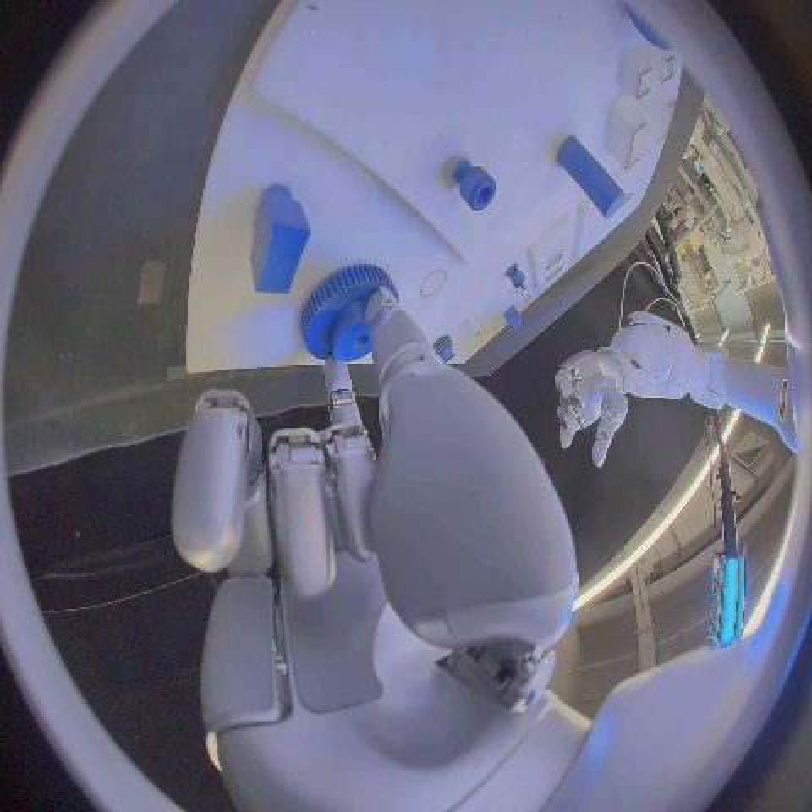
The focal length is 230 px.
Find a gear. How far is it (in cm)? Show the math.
Position in the image: (347, 312)
Opposite edges: (321, 358), (368, 265)
Size in pixels = √((368 - 321)² + (358 - 265)²) = 104 px
Real size ≈ 5.4 cm
Depth = focal length × real size / size in pixels = 230 × 5.4 / 104 = 11.9 cm
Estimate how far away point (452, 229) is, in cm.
10.1
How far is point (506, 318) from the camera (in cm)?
29.0
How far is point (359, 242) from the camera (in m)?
0.099
